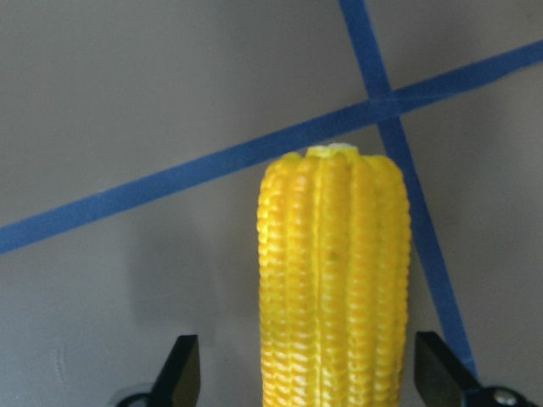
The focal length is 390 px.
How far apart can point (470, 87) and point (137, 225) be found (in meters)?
0.149

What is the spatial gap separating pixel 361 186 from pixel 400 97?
6.0cm

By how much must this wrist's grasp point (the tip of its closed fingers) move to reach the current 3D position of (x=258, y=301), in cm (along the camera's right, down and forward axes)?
(-1.9, -1.7, 0.6)

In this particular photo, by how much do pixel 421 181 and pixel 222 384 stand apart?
122 mm

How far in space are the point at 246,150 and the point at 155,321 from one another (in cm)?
8.0

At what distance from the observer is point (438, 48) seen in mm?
162

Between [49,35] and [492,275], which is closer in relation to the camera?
[49,35]

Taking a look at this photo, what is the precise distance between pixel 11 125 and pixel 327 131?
12.3 centimetres

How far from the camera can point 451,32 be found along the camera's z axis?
16.1 centimetres

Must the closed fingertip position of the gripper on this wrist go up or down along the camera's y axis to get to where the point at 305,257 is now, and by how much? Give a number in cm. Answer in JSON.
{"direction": "up", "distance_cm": 4.1}

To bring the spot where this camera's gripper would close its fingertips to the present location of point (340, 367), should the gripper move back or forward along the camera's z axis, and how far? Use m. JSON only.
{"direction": "back", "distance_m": 0.033}

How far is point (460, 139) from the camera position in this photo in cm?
16.7

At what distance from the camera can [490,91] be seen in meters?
0.166

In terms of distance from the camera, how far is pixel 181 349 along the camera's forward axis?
137 mm

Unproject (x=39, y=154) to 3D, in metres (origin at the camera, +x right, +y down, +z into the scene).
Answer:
(-0.091, -0.019, 0.152)

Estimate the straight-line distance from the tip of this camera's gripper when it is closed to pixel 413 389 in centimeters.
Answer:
6.0

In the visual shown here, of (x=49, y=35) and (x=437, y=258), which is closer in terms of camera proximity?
(x=49, y=35)

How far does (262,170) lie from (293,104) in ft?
0.097

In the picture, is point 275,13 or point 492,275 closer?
point 275,13

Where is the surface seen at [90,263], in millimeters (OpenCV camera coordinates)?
(-74, 24, 158)

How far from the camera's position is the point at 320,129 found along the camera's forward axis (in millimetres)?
160

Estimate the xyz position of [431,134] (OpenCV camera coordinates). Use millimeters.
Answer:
(66, -29, 165)

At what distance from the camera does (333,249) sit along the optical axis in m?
0.123

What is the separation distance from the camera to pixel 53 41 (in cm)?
14.8

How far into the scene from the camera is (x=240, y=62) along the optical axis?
0.509ft
